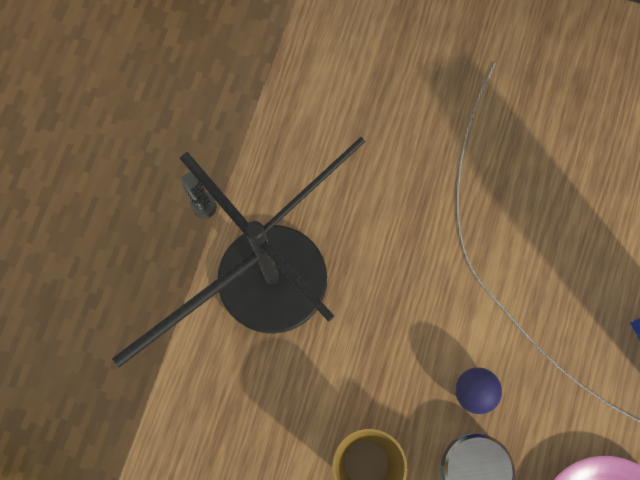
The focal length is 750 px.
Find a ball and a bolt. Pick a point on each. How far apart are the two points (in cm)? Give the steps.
Ball: pixel (478, 390), depth ~ 90.0 cm
Bolt: pixel (198, 197), depth ~ 87.9 cm
Gap in the image plane ~ 40.2 cm
Depth gap = 90.0 - 87.9 = 2.1 cm
Straight-line distance = sqrt(gap in the image plane**2 + depth gap**2) = sqrt(40.2**2 + 2.1**2) = 40.3 cm
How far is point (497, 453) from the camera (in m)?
0.903
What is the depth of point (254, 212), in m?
1.014
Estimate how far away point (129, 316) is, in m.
1.808
